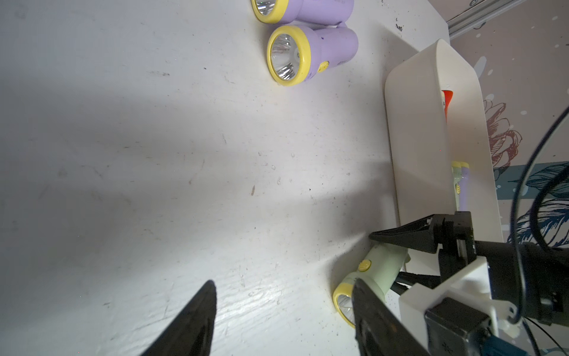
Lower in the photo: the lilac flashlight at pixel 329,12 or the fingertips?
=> the fingertips
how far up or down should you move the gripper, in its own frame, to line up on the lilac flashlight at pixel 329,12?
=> 135 millimeters up
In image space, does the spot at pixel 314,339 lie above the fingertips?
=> no
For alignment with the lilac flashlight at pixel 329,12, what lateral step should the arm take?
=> 49 millimeters to the right
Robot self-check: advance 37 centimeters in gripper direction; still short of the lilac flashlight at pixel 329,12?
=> no
